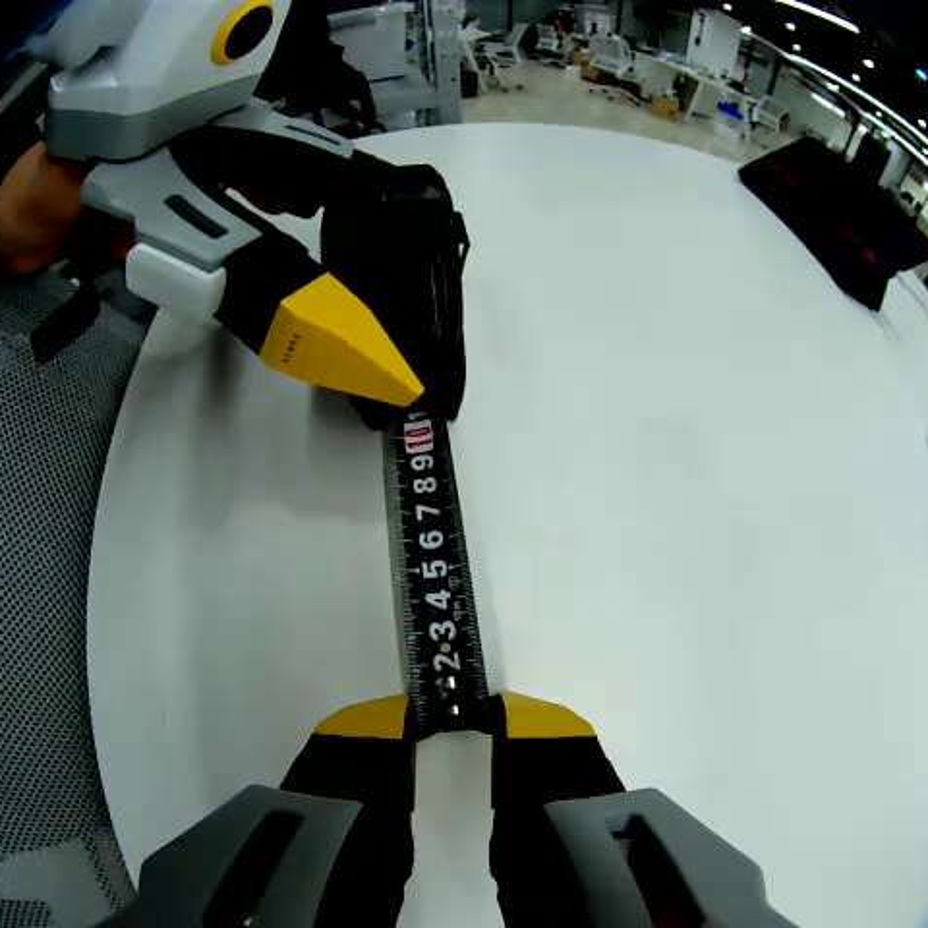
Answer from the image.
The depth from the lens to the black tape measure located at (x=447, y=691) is 10.6 centimeters.
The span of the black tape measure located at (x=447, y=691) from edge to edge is 2.3 centimeters.
